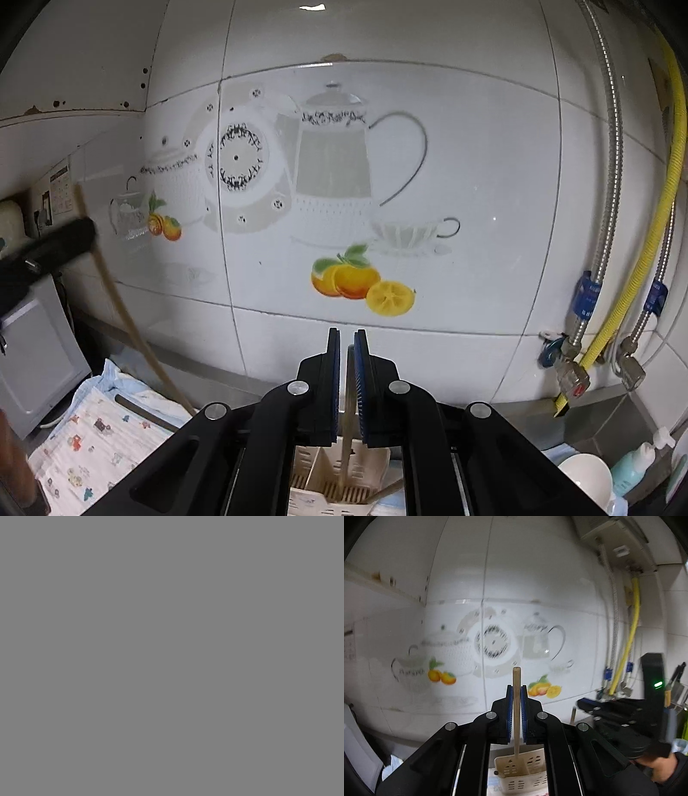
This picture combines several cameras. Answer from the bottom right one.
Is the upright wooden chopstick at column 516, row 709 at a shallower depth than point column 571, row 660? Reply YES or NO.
YES.

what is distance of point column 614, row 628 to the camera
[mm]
Around 322 millimetres.

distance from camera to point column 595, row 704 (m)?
Around 0.173 metres.

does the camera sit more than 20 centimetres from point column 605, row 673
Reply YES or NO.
YES.

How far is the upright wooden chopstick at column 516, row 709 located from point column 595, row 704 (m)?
Around 0.138 metres.

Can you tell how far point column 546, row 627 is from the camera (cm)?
Around 29.9 centimetres.

